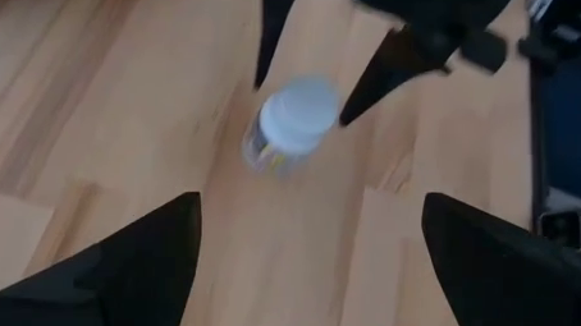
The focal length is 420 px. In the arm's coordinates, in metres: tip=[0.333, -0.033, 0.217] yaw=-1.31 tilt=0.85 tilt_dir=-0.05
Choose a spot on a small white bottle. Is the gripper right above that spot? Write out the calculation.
Small white bottle: at (296, 118)
Going straight down, the gripper lands at: (196, 295)
Gap right in the image ≈ 0.042 m
Gap up in the image ≈ 0.103 m
Image right, in the arm's axes = (cos(yaw), sin(yaw)) = (cos(-1.31), sin(-1.31)) = (0.258, -0.966)
Image up, in the arm's axes = (-sin(yaw), cos(yaw)) = (0.966, 0.258)
Move = gap right × image right + gap up × image up = 0.042 × (0.258, -0.966) + 0.103 × (0.966, 0.258) = (0.110, -0.014) m
Target = tip + move = (0.333, -0.033) + (0.110, -0.014) = (0.443, -0.047) m
Distance to move = √(0.110² + (-0.014)²) = 0.111 m
Lined up (within 0.02 m)? 0.111 ≥ 0.02, so no
